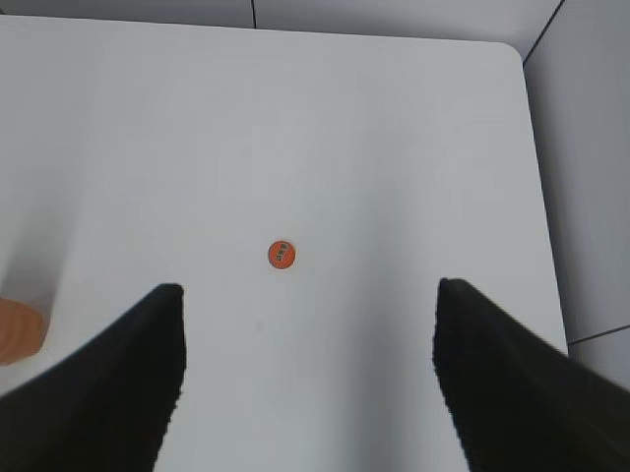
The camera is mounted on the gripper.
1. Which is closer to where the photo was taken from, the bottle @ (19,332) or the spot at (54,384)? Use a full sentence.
Of the bottle @ (19,332) and the spot at (54,384), nearest the camera position is the spot at (54,384).
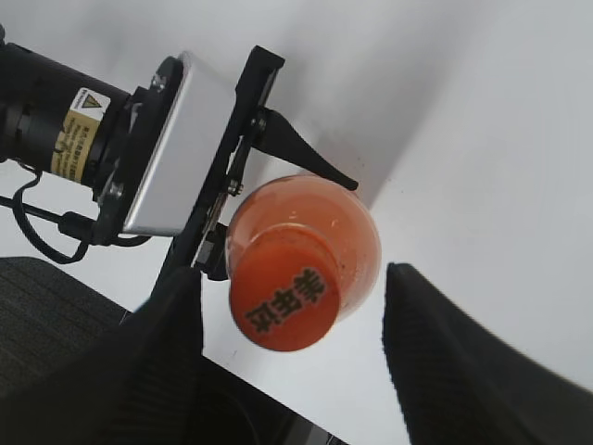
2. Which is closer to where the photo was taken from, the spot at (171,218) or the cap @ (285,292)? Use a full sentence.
Of the spot at (171,218) and the cap @ (285,292), nearest the camera position is the cap @ (285,292).
